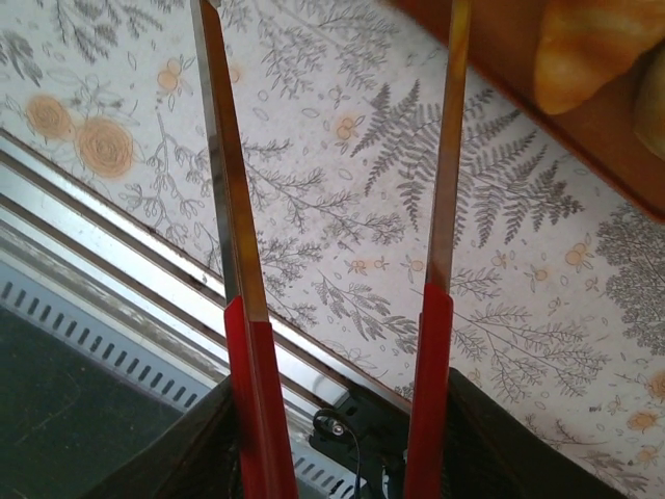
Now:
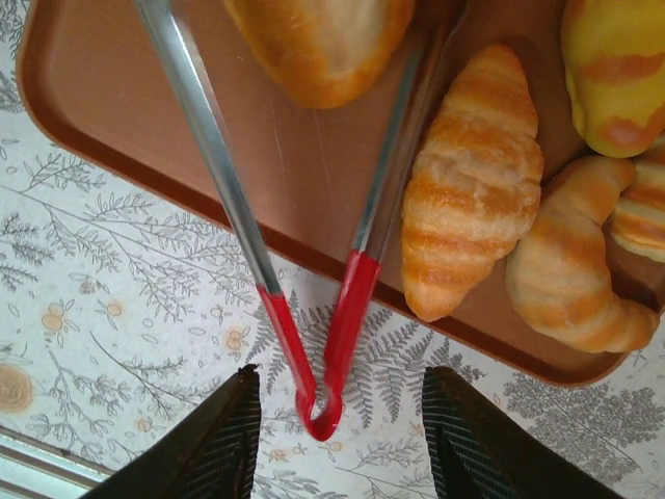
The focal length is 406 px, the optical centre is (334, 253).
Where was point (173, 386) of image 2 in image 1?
[272, 172]
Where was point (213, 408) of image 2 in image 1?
on the gripper
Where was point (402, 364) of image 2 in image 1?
[505, 183]
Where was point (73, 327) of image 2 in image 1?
[187, 90]
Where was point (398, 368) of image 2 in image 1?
[500, 187]
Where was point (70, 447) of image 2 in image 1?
[156, 225]
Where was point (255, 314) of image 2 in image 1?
[372, 102]
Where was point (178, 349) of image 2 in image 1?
[286, 131]
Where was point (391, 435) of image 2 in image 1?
[475, 261]
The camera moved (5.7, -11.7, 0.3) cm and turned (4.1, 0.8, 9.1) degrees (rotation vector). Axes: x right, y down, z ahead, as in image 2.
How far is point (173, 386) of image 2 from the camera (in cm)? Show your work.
In image 1: (272, 172)
Lens distortion: small
With the camera's turn undone = (272, 172) rotated by (-4.1, -0.8, -9.1) degrees = (257, 213)
Shift in y = 213 − 386 = -173 px
Pixels from centre = 213 − 253 = -40 px
Depth = (focal length × move down − pixels from centre × move ahead) ÷ shift = (406 × (-11.7) − (-40) × 0.3) ÷ (-173) = (-4750.2 − (-12)) ÷ (-173) = -4738.2 ÷ (-173) = 27.4 cm
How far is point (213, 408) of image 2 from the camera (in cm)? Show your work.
In image 1: it moves with the camera, so can't triangulate
Depth by eye ≈ 7.2 cm
